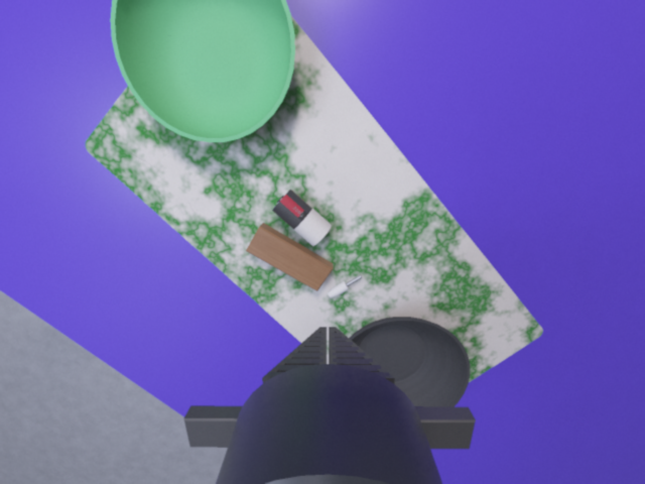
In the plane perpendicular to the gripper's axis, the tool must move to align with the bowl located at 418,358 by 104 millimeters to the right and 126 millimeters down.
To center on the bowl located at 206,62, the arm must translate left.
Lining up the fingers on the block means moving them 36 millimeters to the left and 0 millimeters up.
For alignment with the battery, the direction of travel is left.
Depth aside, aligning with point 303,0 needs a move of 20 millimeters to the left and 209 millimeters up.
